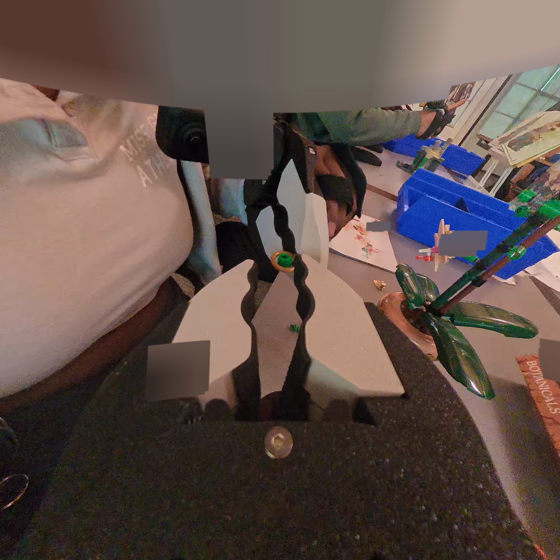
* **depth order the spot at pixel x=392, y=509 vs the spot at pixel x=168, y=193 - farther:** The spot at pixel x=168, y=193.
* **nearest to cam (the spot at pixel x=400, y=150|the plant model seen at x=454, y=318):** The plant model seen at x=454, y=318.
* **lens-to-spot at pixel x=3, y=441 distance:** 21cm.
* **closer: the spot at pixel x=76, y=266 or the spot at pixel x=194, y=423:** The spot at pixel x=194, y=423.
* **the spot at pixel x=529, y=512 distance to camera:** 21cm.
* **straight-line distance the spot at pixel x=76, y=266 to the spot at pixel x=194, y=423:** 18cm.
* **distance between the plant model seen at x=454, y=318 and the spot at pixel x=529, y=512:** 19cm.
